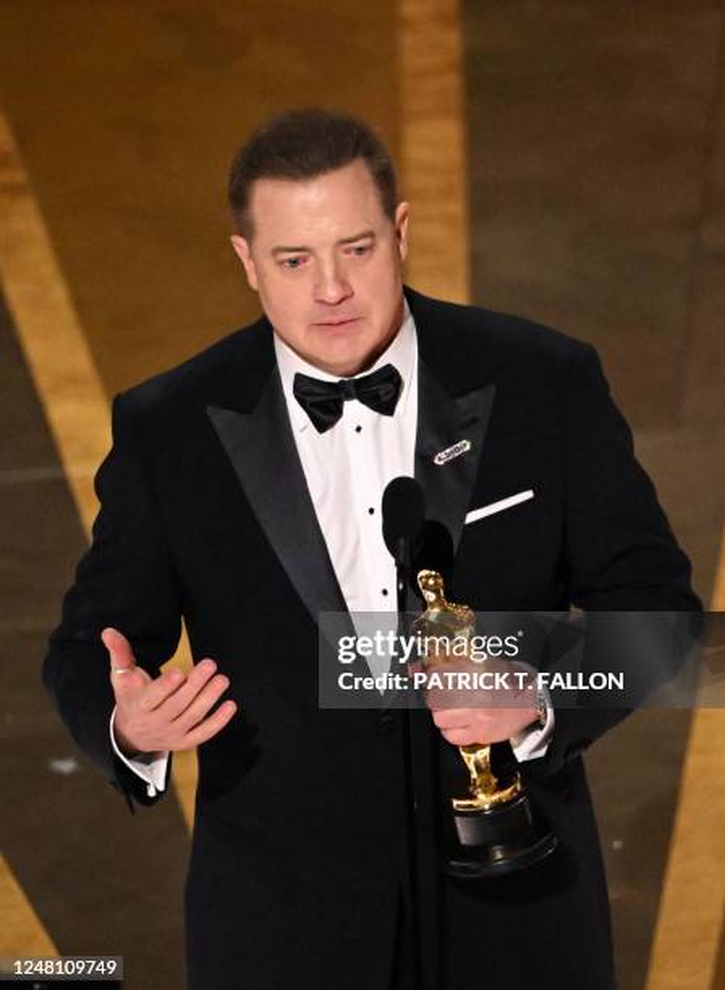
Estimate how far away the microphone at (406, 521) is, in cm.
1237.7
